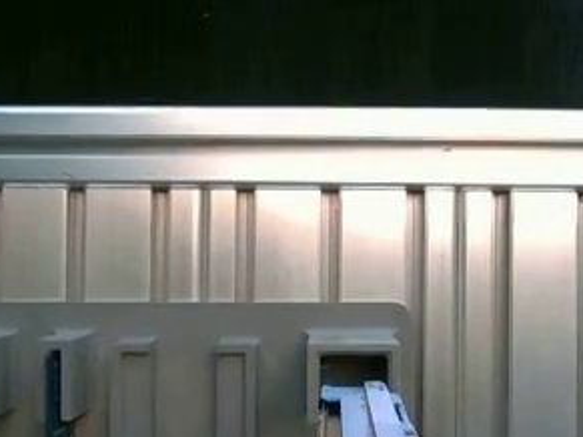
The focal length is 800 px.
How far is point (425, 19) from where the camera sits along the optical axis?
3.807ft

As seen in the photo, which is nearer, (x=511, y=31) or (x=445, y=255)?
(x=445, y=255)

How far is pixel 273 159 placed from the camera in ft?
1.22

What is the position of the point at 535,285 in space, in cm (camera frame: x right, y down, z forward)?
(11.4, 3.1, 36.5)

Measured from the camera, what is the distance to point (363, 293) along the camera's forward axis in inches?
14.44

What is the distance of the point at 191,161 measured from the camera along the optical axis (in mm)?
372

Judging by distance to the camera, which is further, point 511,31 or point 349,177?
point 511,31

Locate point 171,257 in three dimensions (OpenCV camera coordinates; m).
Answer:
(-0.055, 0.018, 0.372)

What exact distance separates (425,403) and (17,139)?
0.23m

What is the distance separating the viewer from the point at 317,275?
0.37 meters

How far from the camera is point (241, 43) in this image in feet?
3.87

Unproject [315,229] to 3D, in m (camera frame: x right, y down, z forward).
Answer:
(0.012, 0.005, 0.370)

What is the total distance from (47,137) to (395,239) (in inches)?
6.67

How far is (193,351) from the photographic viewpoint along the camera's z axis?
1.170ft

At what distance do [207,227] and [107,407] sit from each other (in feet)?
0.30

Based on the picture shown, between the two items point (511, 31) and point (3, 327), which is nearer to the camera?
point (3, 327)

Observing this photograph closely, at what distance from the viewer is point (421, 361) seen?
365mm

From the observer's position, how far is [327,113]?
0.37 meters

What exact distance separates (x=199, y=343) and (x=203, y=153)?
0.288ft

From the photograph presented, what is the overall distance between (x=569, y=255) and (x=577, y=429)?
0.08 metres

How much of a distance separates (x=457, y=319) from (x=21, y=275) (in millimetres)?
205
